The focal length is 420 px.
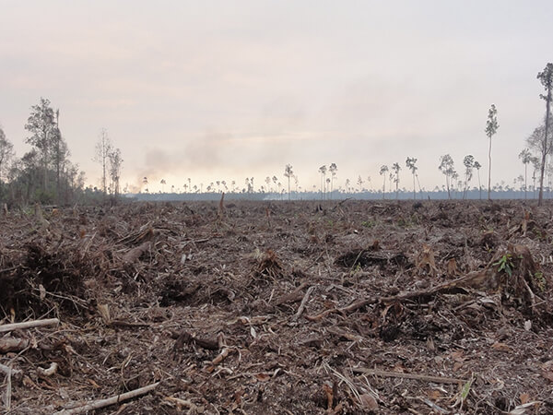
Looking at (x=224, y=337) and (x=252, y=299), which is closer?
(x=224, y=337)

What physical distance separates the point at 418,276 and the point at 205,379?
3.79m

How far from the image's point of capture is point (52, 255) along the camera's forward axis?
460 cm

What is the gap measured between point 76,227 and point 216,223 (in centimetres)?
393

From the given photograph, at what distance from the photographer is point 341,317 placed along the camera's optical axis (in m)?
4.61

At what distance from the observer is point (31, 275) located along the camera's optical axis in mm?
4447

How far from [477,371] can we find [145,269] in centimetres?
500

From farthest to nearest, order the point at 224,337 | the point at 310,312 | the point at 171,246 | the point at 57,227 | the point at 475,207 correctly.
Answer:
the point at 475,207, the point at 57,227, the point at 171,246, the point at 310,312, the point at 224,337

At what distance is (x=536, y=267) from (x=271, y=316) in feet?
10.7

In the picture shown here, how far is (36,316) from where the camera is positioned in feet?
14.0

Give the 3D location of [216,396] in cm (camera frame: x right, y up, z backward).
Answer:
(-47, -145, -319)

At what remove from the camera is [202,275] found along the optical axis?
22.1 feet

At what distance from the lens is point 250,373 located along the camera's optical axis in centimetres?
346

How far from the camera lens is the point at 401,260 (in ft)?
23.4

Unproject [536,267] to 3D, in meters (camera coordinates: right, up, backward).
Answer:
(3.15, -0.73, -5.16)

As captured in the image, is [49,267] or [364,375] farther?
[49,267]

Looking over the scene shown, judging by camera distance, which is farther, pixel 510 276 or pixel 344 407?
pixel 510 276

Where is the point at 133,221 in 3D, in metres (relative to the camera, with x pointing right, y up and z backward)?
(-4.19, -0.42, -12.04)

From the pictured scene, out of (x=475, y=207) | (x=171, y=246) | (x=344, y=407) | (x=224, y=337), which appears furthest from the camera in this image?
(x=475, y=207)

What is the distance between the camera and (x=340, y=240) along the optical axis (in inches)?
386

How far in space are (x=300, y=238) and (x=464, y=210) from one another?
10.2m

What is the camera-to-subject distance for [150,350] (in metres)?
3.91

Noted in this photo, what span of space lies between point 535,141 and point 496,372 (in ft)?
133
